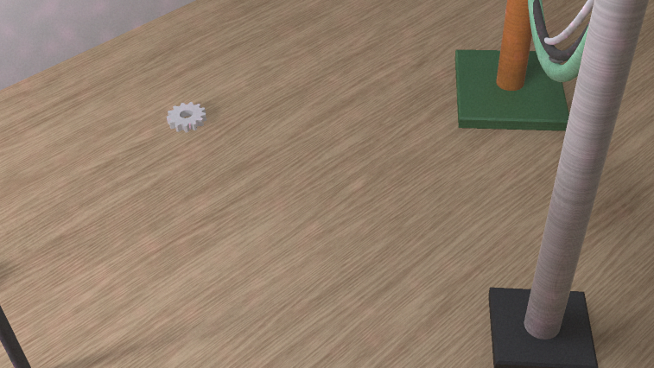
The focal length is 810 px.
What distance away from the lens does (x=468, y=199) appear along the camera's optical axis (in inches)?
30.52

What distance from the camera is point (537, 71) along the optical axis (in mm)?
898

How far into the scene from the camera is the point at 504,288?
67.5 centimetres

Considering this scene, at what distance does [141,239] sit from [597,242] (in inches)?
16.44

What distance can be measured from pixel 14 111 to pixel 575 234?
63.6 centimetres

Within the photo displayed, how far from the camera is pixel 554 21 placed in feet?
3.28

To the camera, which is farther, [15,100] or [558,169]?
[15,100]

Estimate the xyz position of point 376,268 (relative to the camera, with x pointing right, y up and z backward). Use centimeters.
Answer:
(4.4, -7.5, -71.5)

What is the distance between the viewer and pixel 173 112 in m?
0.88

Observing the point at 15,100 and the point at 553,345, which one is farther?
the point at 15,100

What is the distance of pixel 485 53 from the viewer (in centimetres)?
92.7

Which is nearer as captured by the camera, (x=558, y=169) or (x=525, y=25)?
(x=558, y=169)

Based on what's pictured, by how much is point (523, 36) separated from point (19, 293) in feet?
1.79

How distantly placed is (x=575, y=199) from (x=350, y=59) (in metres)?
0.47

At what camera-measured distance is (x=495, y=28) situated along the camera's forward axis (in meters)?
0.99

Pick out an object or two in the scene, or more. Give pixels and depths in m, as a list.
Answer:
- gear [189, 122]: 0.863 m

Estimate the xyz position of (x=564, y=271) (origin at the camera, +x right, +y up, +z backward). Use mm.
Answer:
(171, -63, -581)

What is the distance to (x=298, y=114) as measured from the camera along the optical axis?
0.88m
